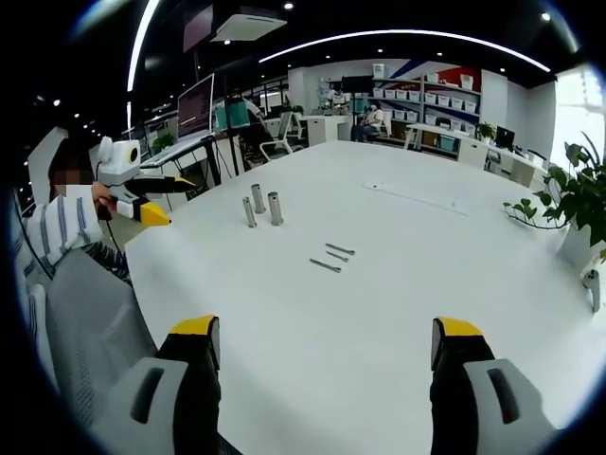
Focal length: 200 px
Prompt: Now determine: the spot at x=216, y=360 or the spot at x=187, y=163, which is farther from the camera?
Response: spot at x=187, y=163

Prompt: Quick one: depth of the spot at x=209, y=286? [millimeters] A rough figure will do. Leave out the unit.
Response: 270

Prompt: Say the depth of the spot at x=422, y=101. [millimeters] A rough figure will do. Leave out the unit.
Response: 3544

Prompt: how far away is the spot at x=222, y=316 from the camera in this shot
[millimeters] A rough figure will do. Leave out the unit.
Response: 228

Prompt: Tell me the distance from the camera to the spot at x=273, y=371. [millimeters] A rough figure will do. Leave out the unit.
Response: 170

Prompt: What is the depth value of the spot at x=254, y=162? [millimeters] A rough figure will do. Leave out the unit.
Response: 2244

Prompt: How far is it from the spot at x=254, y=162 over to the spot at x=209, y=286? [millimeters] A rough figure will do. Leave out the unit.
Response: 2251

